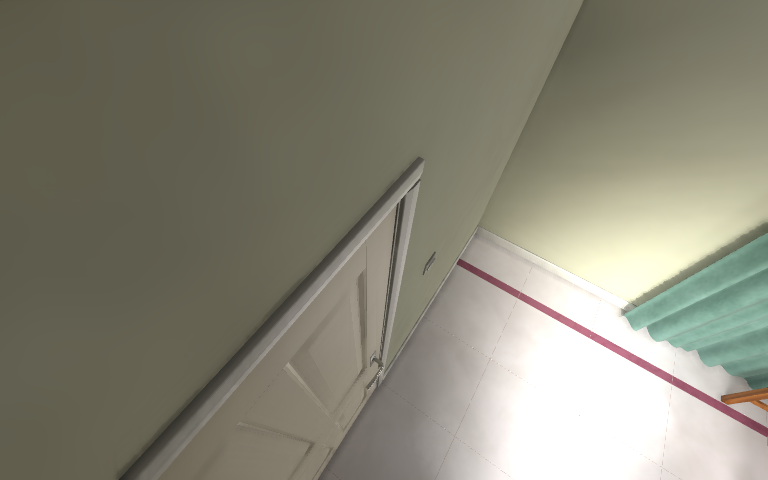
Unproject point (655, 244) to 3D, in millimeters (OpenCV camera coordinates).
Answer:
(1842, 31, 2145)

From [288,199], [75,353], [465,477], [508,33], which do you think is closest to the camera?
[75,353]

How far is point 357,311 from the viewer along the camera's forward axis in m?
0.814

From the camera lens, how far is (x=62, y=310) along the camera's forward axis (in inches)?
7.25

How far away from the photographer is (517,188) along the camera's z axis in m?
2.463

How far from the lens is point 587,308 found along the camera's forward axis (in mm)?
2660

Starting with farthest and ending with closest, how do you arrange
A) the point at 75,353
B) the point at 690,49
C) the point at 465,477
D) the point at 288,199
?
1. the point at 465,477
2. the point at 690,49
3. the point at 288,199
4. the point at 75,353

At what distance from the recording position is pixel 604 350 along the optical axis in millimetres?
2464

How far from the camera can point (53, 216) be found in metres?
0.159

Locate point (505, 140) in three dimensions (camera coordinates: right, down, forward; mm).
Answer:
(616, -505, 1603)

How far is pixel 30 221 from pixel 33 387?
0.114 meters

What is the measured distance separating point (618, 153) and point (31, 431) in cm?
243.4

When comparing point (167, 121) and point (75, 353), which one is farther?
point (75, 353)

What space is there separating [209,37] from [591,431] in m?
2.852

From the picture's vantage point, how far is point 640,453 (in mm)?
2085

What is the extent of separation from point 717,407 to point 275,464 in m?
3.093

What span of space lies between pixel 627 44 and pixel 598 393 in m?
2.221

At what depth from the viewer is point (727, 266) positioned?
6.182 feet

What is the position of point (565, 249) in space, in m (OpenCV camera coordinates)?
(1.494, 0.078, 2.603)

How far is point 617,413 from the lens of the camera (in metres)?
2.215

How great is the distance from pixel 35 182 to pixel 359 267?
0.491 metres

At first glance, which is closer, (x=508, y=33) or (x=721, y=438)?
(x=508, y=33)

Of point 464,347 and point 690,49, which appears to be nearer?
point 690,49
